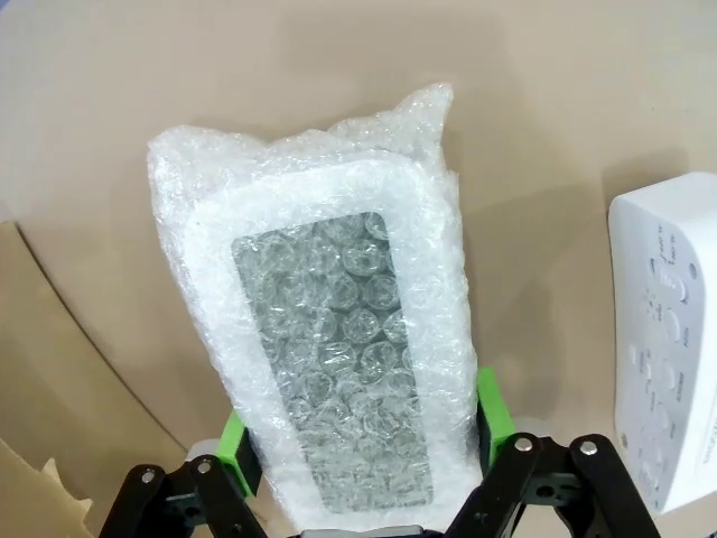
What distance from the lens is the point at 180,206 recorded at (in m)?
0.10

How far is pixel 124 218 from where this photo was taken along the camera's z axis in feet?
0.52

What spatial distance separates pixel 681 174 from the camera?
0.13 m

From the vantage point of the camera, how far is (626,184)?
0.451 feet

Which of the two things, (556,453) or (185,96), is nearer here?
(556,453)

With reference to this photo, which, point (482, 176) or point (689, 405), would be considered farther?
point (482, 176)

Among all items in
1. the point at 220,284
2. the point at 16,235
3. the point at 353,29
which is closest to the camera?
the point at 220,284

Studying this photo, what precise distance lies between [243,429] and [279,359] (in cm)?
2.8

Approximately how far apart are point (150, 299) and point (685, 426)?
0.22 meters

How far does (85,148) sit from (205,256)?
0.11 meters

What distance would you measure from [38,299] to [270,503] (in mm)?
177

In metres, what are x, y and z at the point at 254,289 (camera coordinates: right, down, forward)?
(-0.028, 0.004, 0.103)

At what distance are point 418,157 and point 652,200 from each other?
85mm

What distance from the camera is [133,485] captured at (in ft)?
0.28

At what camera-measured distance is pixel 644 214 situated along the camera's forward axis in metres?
0.11

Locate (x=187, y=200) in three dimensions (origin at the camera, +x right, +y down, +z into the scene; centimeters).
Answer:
(-4.4, -1.9, 9.6)

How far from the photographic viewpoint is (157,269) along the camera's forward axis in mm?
166

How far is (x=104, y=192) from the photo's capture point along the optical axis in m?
0.15

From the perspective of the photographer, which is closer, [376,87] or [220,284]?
[220,284]

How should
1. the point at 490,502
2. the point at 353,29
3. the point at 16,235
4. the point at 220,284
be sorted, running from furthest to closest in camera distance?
1. the point at 16,235
2. the point at 353,29
3. the point at 220,284
4. the point at 490,502

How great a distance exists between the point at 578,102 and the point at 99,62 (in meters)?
0.20

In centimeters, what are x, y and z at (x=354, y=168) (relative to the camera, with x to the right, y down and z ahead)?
(-0.2, -2.5, 9.2)

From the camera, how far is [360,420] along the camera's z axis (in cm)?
11.5
